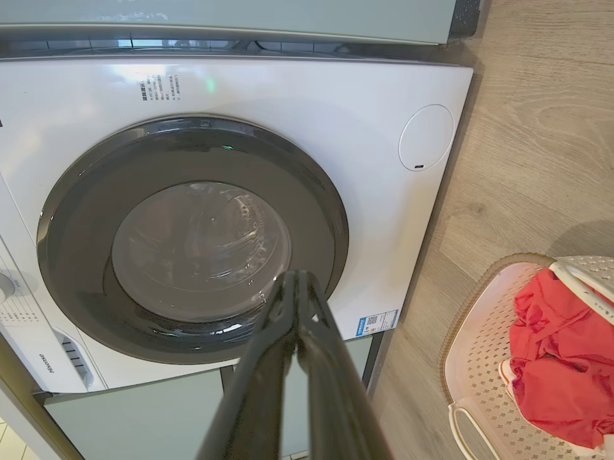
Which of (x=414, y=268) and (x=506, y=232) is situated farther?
(x=414, y=268)

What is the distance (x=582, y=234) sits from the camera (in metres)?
0.432

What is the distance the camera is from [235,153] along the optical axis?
1.452ft

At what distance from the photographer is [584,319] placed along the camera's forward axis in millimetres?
369

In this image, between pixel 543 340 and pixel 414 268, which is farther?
pixel 414 268

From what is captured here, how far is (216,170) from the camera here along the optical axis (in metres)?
0.454

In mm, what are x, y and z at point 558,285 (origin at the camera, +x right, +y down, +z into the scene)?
(290, 64, 369)

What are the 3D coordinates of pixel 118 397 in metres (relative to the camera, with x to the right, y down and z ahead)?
(-0.413, 0.369, 0.663)

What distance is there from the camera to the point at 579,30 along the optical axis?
40.5 centimetres

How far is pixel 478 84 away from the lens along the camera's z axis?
56.1cm

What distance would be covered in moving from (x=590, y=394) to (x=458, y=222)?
34.4 centimetres

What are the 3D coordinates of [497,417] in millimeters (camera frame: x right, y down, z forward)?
(280, 277, 467)

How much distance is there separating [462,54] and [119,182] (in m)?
0.605

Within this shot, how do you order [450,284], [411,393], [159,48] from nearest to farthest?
[159,48], [450,284], [411,393]

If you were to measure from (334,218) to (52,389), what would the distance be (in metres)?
0.659

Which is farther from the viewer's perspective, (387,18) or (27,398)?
(27,398)

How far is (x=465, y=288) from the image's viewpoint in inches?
25.06

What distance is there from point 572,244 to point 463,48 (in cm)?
36.7

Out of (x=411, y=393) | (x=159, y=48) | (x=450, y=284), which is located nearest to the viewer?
(x=159, y=48)

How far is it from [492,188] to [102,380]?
2.741ft

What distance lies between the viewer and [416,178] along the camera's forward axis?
607mm

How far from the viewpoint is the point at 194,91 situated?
418 millimetres

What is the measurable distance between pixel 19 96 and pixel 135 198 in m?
0.182
